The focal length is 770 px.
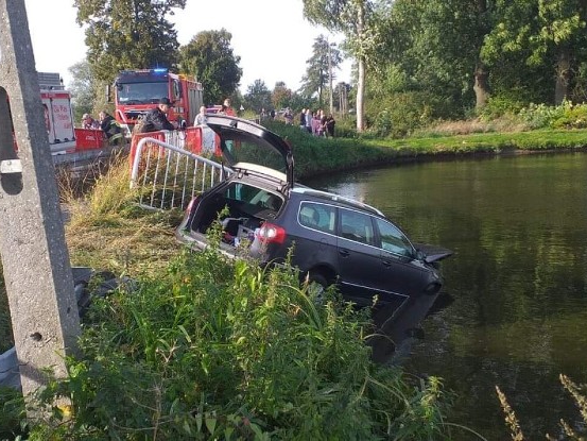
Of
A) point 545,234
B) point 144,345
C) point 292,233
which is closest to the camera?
point 144,345

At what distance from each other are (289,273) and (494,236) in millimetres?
9490

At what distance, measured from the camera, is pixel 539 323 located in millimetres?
8965

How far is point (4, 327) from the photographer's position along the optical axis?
485cm

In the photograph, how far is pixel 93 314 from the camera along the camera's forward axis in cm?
453

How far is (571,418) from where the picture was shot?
6.39 meters

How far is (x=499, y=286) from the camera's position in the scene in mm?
10733

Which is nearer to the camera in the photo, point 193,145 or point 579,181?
point 193,145

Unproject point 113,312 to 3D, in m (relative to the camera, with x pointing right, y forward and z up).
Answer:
(-1.11, 4.66, -0.57)

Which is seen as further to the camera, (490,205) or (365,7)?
(365,7)

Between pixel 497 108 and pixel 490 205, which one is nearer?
pixel 490 205

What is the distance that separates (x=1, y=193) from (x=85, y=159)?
10.9 metres

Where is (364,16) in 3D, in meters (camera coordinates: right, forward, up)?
(4.29, 46.77, 12.34)

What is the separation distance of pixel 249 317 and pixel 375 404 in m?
1.19

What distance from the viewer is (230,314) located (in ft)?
14.7

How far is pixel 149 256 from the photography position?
823 centimetres

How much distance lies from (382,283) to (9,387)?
5892 millimetres

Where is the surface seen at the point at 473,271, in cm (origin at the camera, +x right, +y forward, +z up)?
(271, 1171, -77)

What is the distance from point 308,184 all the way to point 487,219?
9.90 meters

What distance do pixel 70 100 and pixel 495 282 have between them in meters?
13.1

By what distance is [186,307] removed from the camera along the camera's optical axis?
467cm

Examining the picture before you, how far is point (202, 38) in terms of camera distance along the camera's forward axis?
228 feet

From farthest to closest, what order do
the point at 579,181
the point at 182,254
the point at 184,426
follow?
the point at 579,181 > the point at 182,254 > the point at 184,426
